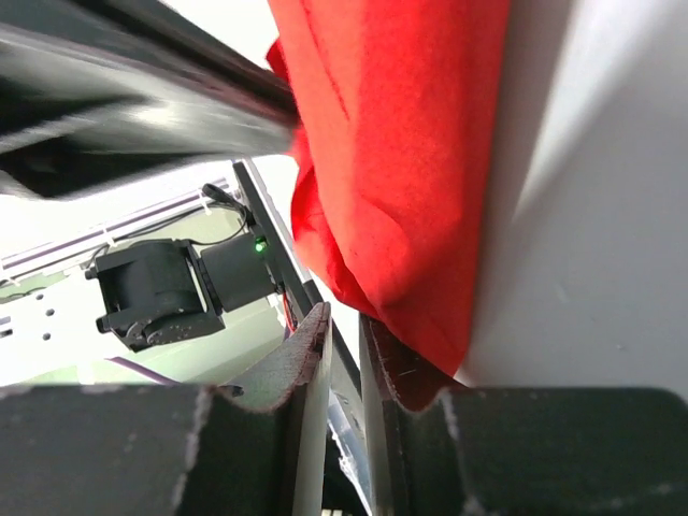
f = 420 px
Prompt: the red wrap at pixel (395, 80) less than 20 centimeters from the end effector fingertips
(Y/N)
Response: Y

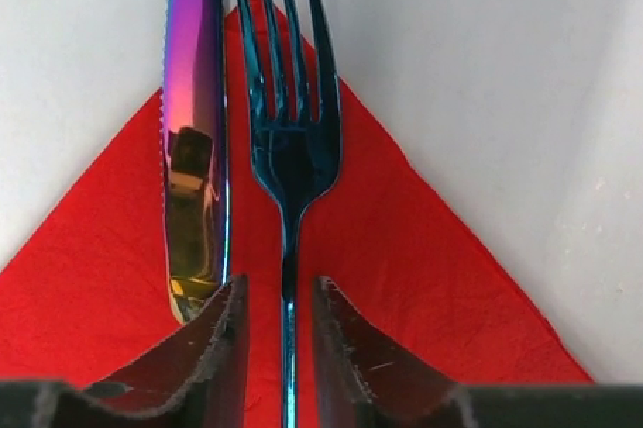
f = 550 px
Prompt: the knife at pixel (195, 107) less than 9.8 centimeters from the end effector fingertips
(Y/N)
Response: Y

